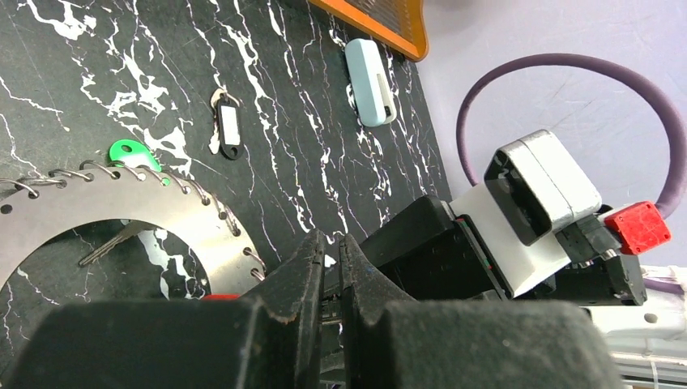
The picture puts the dark-and-white key at (231,130) at a depth of 11 in.
From the lens, the worktop at (81,73) is about 8 in away.
As far as I can tell, point (347,177) is 15 in from the camera.
Point (313,123) and point (164,264) differ in depth, and the closer of them is point (164,264).
The green key at (130,151) has a depth from the camera of 8 in.
